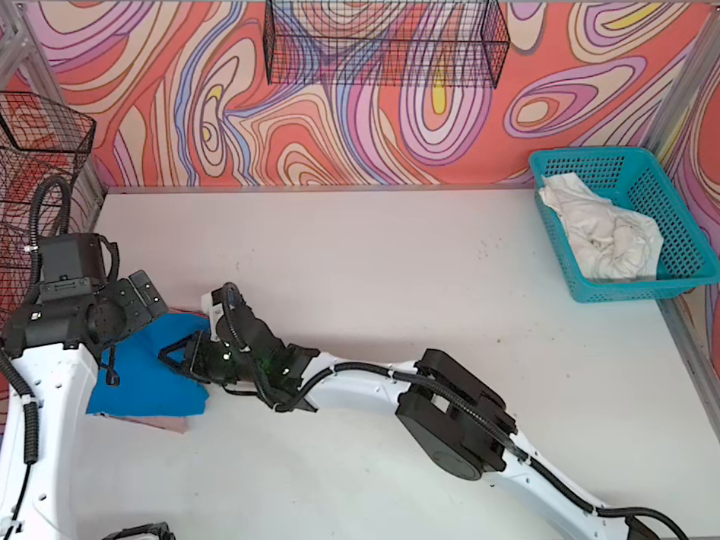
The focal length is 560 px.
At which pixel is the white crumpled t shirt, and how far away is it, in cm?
(610, 240), 109.3 cm
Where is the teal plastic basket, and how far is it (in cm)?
(633, 179), 119.5 cm
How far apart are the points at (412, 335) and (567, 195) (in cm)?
48.8
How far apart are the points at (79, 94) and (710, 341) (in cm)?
127.4
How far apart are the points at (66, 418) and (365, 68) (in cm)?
82.5
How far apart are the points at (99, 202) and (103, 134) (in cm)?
16.0
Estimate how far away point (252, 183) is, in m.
1.276
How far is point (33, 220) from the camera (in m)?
0.586
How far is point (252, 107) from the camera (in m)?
1.127
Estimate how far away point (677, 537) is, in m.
0.716
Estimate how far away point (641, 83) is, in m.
1.095
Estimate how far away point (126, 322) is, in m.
0.703
